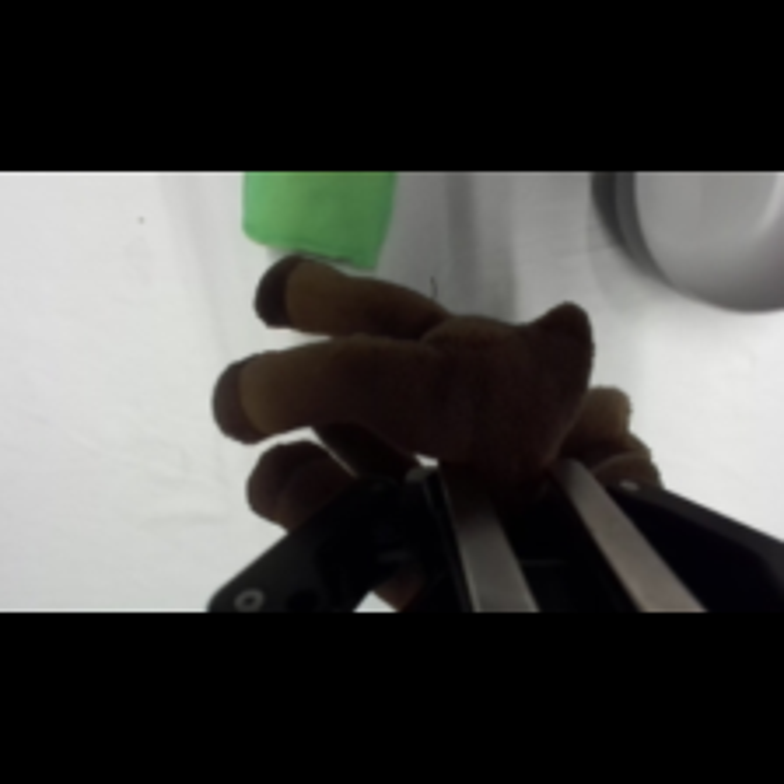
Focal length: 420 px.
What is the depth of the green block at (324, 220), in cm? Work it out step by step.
Physical size ~ 9.4 cm
Edges: (246, 220), (390, 220)
Apparent size = 390 - 246 = 144 px
Depth = focal length * physical size / apparent size = 420 * 9.4 / 144 = 27.4 cm
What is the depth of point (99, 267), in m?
0.30
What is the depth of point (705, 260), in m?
0.30
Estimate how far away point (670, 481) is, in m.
0.36
